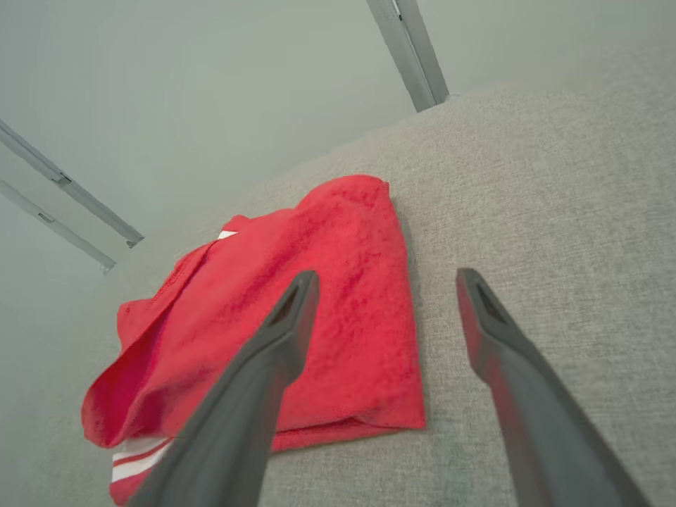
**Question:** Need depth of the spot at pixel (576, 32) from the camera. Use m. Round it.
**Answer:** Around 0.52m

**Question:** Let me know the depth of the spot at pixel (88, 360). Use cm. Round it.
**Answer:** Around 39cm

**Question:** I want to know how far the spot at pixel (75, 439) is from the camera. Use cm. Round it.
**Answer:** Around 31cm

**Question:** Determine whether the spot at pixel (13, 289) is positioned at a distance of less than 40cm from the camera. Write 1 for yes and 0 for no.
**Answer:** 0

